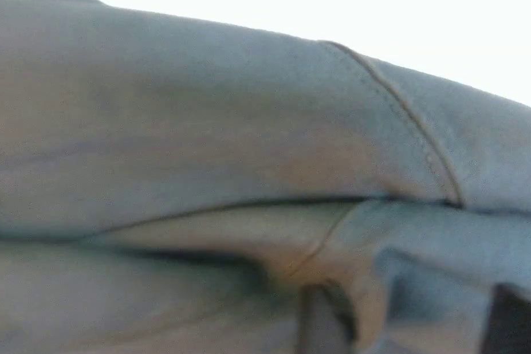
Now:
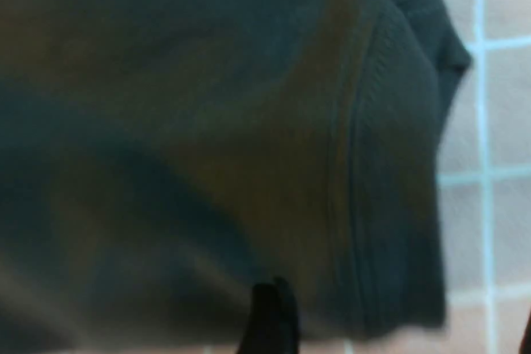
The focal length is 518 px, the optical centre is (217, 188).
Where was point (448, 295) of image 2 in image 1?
out of view
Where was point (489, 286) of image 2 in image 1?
out of view
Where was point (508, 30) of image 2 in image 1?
out of view
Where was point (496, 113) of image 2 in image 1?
out of view
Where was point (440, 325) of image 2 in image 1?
out of view
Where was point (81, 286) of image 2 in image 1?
out of view
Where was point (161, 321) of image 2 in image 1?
out of view
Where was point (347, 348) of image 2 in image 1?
out of view
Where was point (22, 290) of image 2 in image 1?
out of view
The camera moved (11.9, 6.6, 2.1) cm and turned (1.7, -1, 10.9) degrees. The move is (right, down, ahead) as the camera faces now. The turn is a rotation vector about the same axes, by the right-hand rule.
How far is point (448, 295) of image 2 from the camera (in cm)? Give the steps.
In image 1: out of view, so can't triangulate
Depth: about 17.3 cm
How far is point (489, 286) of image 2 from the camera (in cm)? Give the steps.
In image 1: out of view, so can't triangulate
Depth: about 17.2 cm
